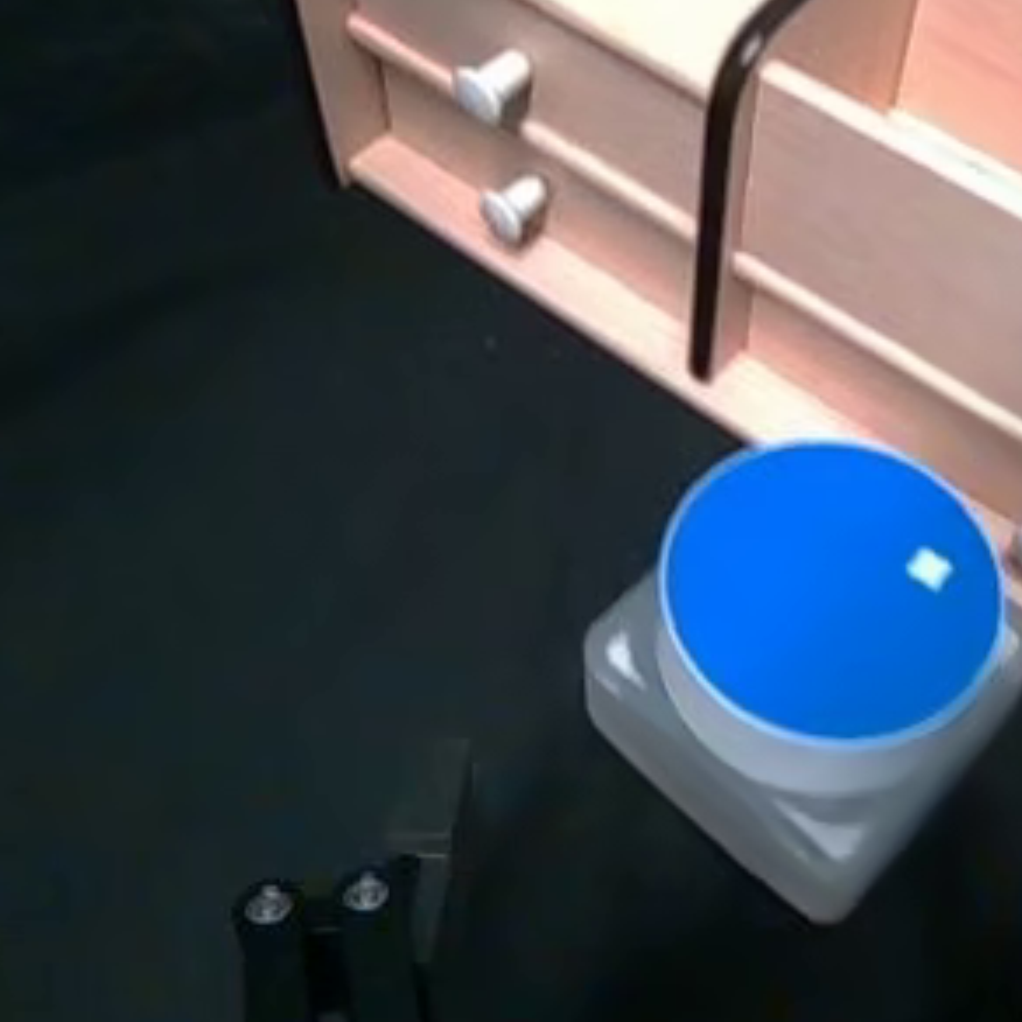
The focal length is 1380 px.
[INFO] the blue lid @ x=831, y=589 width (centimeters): 5.2
